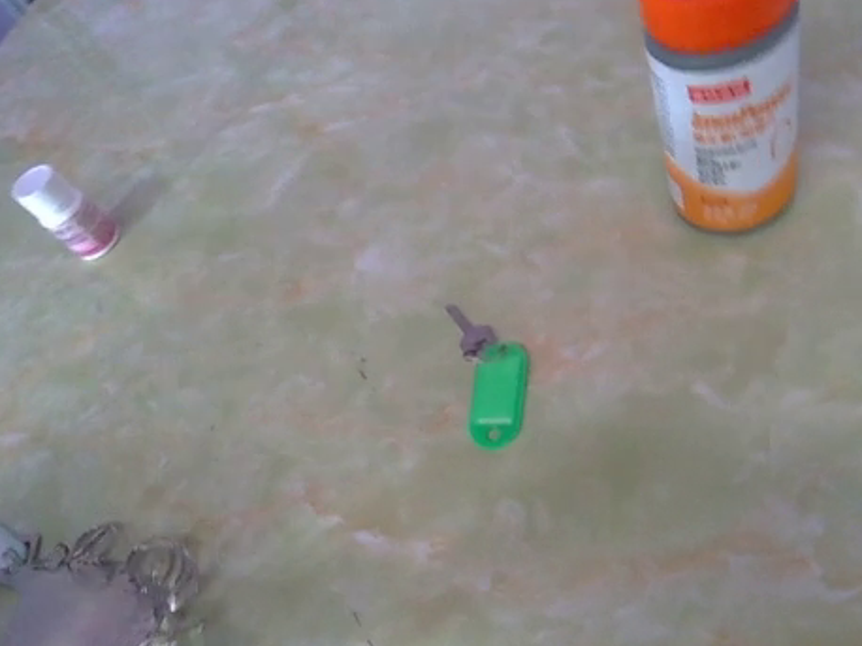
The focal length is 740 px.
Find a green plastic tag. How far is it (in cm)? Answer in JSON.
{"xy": [501, 371], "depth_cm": 30.7}
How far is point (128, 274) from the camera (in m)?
0.422
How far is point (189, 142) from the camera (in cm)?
46.9
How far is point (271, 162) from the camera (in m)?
0.432
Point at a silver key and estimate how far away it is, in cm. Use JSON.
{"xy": [475, 334], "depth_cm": 32.5}
